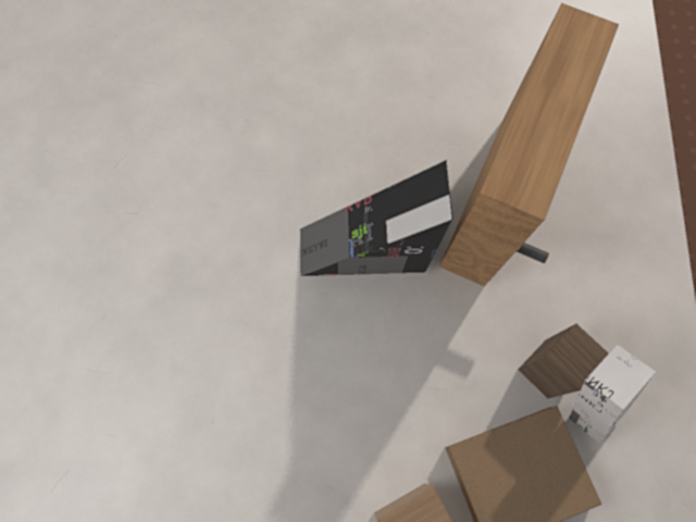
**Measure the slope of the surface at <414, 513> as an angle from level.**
0°.

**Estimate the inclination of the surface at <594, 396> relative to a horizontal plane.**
90°.

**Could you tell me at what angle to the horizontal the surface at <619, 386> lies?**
18°.

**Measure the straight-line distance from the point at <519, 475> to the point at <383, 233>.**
23.9cm.

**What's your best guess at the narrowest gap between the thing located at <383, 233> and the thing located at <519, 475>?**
15.9cm.

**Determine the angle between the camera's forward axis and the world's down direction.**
18°.

